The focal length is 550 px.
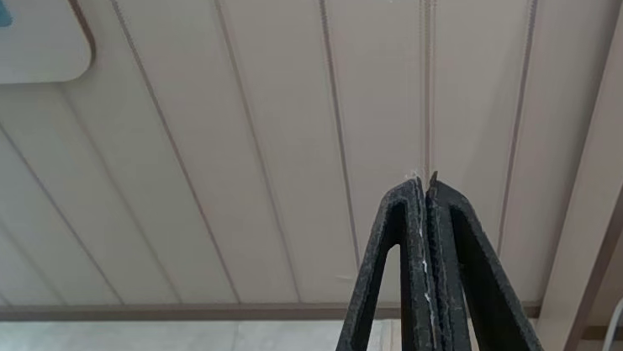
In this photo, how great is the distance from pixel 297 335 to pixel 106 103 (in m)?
0.497

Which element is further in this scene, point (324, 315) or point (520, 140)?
point (324, 315)

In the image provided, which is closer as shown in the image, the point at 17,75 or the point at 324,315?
the point at 17,75

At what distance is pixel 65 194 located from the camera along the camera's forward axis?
2.740ft

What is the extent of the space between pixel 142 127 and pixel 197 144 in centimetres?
7.0

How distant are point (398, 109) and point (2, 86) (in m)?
0.486

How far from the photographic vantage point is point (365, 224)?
0.830 metres

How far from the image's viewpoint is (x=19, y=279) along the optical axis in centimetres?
98.8

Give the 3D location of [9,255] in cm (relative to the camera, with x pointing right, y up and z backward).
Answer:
(-49.3, -13.4, -94.7)

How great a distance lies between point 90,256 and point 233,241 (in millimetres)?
246

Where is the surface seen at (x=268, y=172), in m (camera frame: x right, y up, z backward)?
(-0.057, 0.003, -0.772)

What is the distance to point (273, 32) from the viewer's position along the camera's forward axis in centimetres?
63.4

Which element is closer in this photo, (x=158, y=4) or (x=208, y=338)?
(x=158, y=4)

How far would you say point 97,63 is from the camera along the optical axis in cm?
68.5

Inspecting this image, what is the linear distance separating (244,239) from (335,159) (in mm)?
221

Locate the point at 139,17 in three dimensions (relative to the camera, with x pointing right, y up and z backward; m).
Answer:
(-0.186, 0.172, -0.640)

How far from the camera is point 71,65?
674 mm

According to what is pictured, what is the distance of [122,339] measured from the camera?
3.273 feet

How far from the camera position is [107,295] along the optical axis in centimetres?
99.9

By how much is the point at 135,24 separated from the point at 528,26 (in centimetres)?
43.5

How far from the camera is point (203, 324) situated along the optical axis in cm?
99.4
